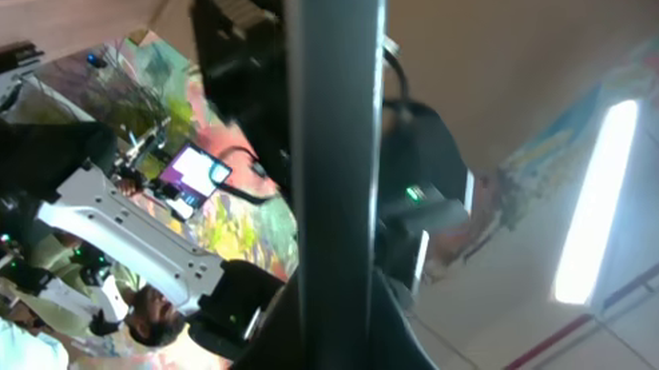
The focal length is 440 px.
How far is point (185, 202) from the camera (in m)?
2.57
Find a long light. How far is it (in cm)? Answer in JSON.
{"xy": [582, 258], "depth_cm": 203.9}
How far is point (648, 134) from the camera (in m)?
2.31
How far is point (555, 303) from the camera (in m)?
2.29
